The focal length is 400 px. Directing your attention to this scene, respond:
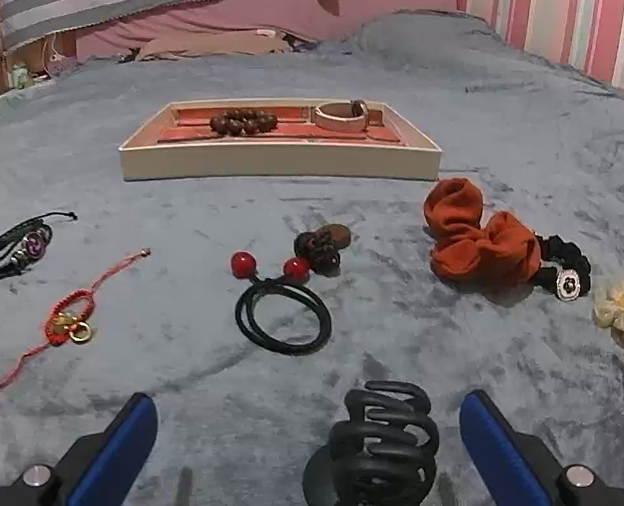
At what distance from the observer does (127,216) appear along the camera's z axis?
30.4 centimetres

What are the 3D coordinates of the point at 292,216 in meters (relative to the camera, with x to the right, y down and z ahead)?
(-0.016, -0.029, 0.312)

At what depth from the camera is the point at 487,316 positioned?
8.88 inches

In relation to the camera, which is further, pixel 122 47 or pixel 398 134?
pixel 122 47

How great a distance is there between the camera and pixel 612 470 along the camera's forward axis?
0.428 ft

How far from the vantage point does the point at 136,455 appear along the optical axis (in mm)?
89

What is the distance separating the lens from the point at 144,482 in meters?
0.129

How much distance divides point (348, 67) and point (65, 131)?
0.904 m

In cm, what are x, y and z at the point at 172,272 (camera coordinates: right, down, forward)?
(-8.9, 1.2, 24.3)

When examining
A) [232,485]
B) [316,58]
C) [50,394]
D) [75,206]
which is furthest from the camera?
[316,58]

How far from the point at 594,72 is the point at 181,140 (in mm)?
1453

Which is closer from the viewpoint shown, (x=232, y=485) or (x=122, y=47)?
(x=232, y=485)

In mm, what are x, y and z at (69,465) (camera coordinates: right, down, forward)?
(-54, 47, 67)

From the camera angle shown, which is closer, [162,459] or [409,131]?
[162,459]

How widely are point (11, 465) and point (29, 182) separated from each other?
368 mm

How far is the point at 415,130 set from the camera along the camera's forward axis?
459mm

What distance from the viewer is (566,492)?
5.8 centimetres

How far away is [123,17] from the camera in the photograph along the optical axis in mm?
1510

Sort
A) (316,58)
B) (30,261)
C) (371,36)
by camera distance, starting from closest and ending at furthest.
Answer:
(30,261)
(316,58)
(371,36)

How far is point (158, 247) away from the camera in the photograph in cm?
26.7

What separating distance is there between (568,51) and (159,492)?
5.759 ft

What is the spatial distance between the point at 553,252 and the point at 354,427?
0.835ft

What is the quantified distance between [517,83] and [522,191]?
549 mm
